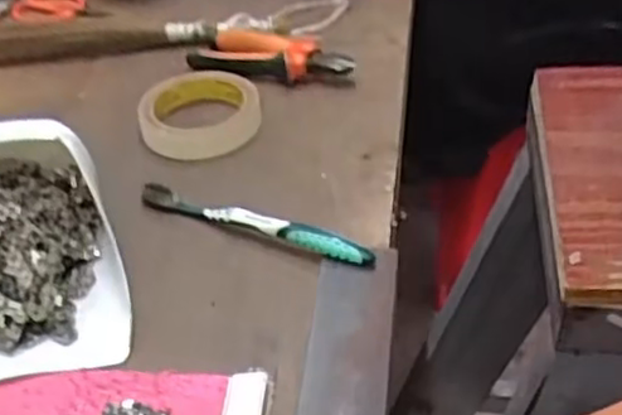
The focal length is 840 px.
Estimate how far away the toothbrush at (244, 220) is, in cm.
57.8
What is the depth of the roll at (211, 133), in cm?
68.5
